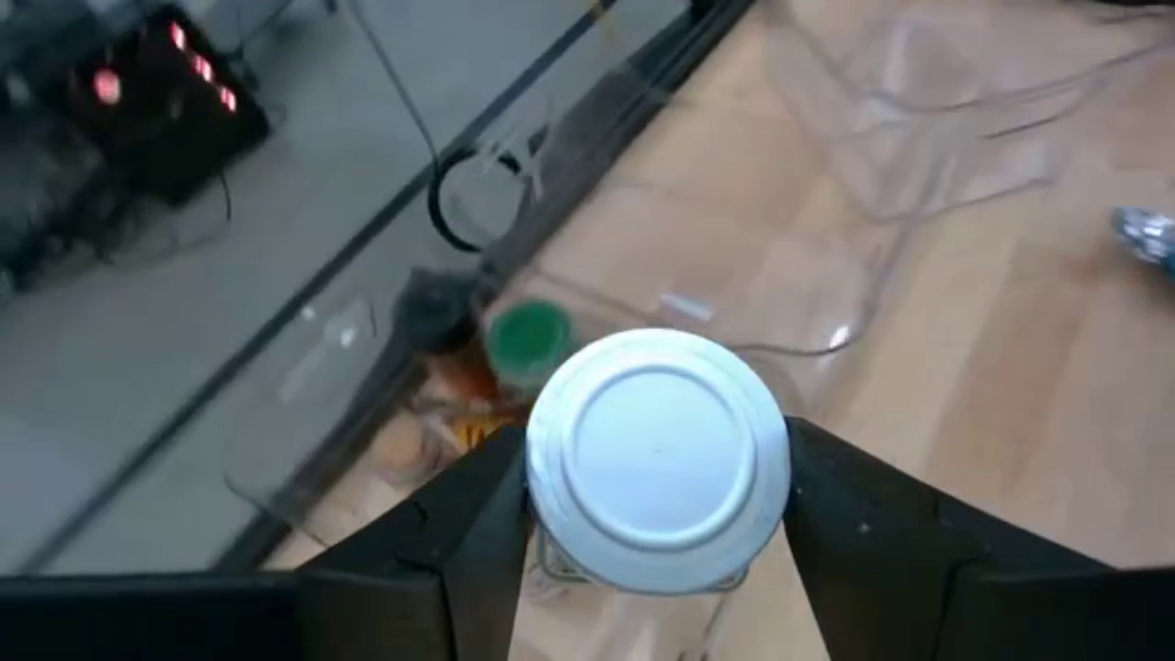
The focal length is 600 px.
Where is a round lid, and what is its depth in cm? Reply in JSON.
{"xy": [656, 458], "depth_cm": 9.3}
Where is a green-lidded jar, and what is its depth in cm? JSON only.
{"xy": [529, 338], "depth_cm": 28.9}
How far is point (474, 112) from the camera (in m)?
1.996
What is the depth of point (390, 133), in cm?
203.0
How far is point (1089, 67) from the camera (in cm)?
47.4
